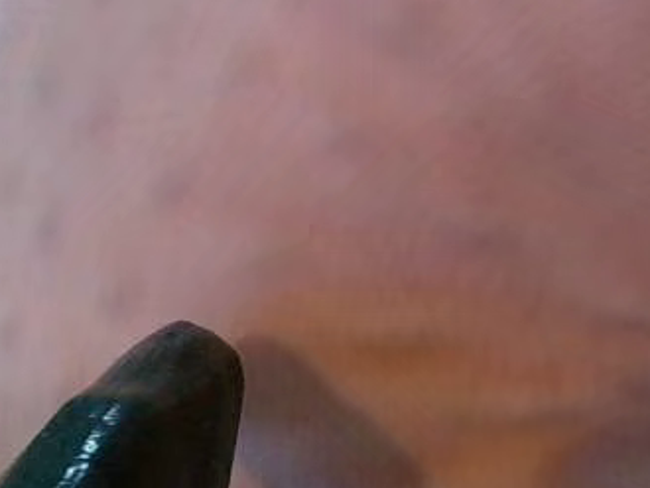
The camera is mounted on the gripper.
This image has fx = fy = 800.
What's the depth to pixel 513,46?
9 centimeters

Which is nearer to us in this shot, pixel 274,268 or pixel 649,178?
pixel 649,178

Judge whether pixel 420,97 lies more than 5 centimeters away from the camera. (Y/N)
Y

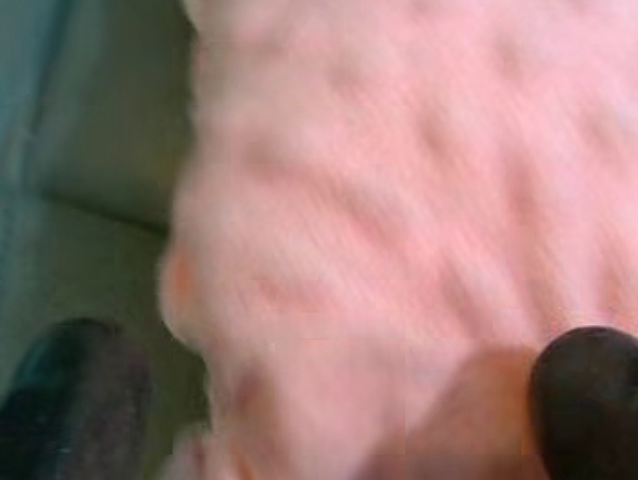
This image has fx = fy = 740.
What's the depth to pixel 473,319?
11 centimeters

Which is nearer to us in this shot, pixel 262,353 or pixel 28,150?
pixel 262,353

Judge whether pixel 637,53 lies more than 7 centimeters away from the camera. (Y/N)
Y

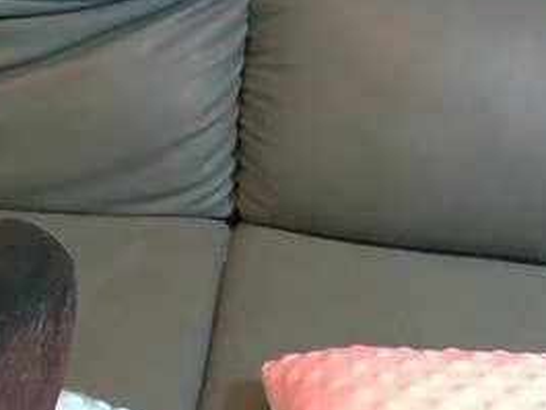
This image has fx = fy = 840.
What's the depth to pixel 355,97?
68 centimeters

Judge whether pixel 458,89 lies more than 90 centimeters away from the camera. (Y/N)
N

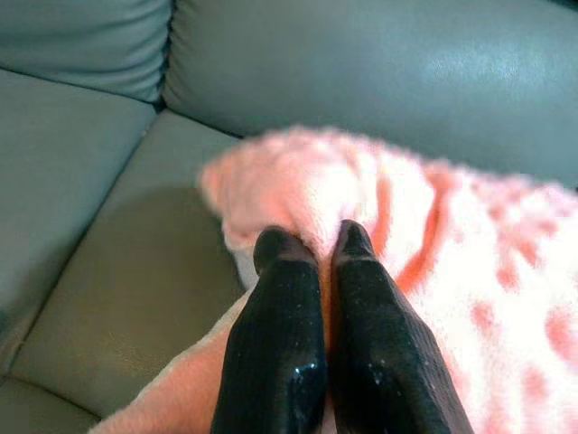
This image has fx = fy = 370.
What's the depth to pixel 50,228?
26 centimeters

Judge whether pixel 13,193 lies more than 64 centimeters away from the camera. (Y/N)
N

